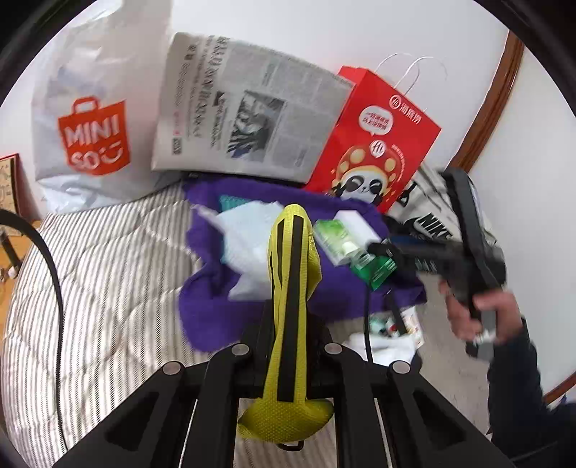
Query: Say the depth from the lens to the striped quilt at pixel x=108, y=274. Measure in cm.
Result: 18.3 centimetres
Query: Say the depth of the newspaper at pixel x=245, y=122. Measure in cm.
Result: 27.2 centimetres
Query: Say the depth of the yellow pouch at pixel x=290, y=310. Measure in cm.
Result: 8.5 centimetres
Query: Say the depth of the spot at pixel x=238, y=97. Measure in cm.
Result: 24.2 centimetres
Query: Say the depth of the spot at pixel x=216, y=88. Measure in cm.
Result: 22.3 centimetres
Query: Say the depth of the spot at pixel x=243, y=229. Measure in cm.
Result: 23.8 centimetres
